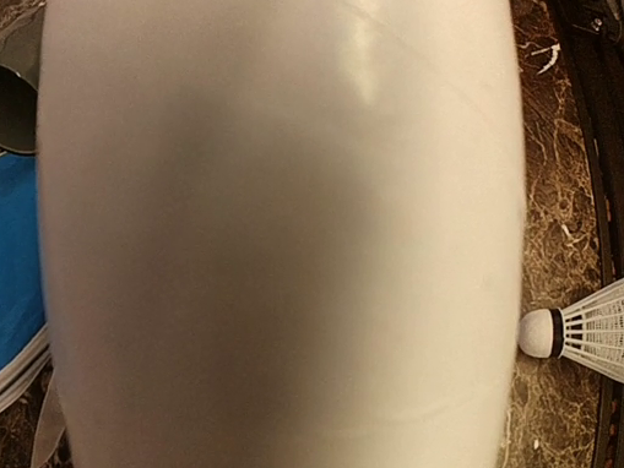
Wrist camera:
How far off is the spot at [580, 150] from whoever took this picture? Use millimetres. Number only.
262
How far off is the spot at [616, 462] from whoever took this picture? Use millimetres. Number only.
179
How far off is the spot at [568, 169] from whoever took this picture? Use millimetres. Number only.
256
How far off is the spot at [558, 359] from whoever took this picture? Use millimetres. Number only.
207
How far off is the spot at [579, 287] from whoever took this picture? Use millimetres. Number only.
223
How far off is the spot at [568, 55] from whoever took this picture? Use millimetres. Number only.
303
